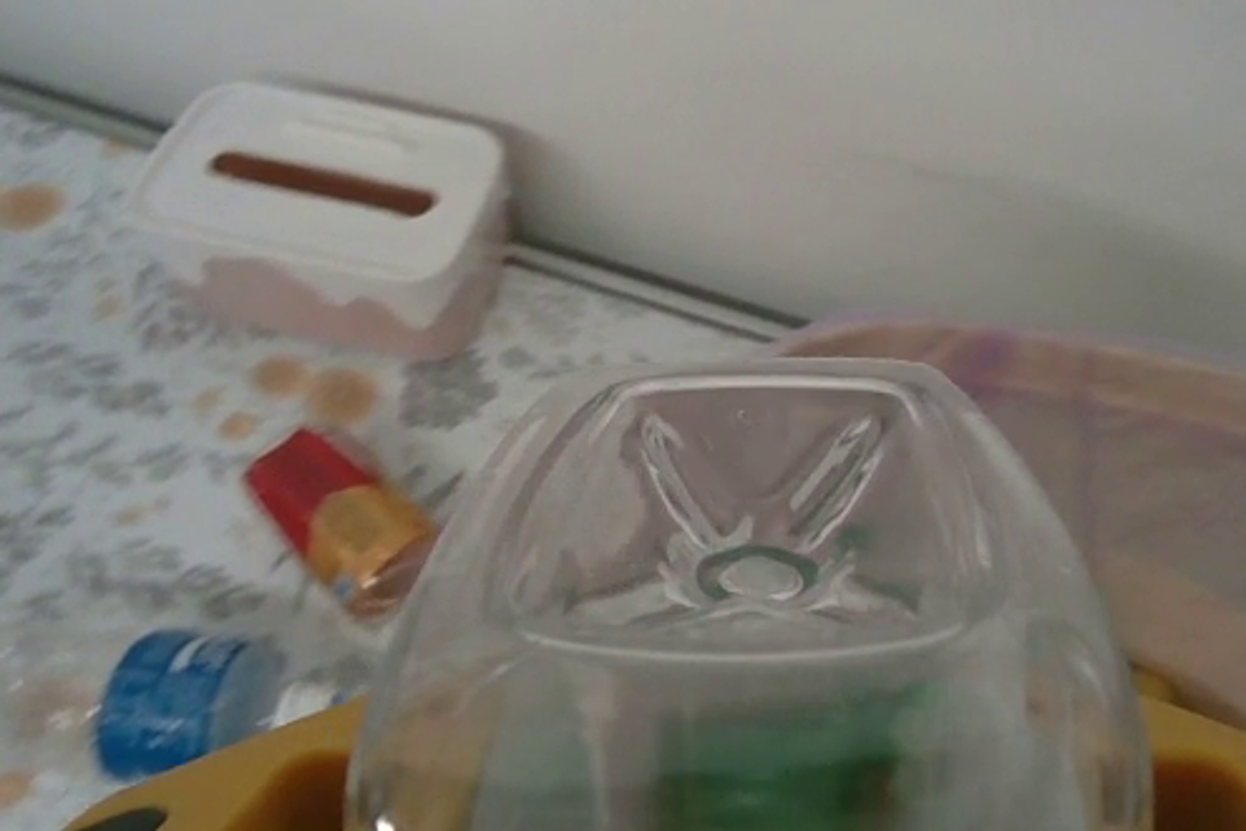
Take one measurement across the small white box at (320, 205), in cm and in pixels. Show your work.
Actual span ≈ 14.5 cm
Endpoints: (295, 333), (342, 98)
Apparent span = √((342 − 295)² + (333 − 98)²) = 240 px
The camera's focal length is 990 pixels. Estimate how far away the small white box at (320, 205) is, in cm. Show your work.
Depth = focal length × actual span / apparent span = 990 × 14.5 / 240 = 59.8 cm
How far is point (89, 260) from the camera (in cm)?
62.1
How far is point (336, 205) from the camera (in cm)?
55.6
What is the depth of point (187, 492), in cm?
54.0
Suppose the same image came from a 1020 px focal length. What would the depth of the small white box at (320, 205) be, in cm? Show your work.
Depth = focal length × actual span / apparent span = 1020 × 14.5 / 240 = 61.6 cm
